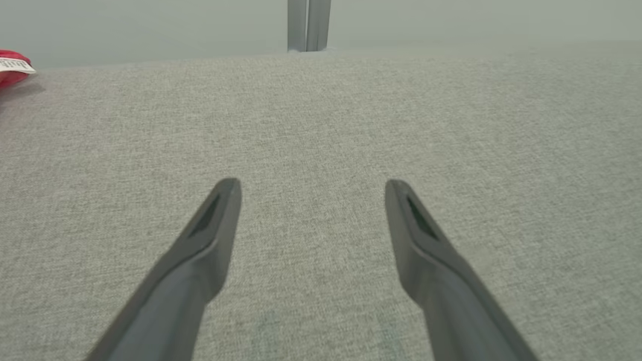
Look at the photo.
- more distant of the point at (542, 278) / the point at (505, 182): the point at (505, 182)
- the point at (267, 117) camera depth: 24.5 cm
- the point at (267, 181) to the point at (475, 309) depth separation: 13.3 cm
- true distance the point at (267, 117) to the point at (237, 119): 2.0 cm
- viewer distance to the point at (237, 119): 24.2 cm
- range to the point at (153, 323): 6.4 cm
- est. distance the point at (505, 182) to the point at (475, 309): 16.8 cm
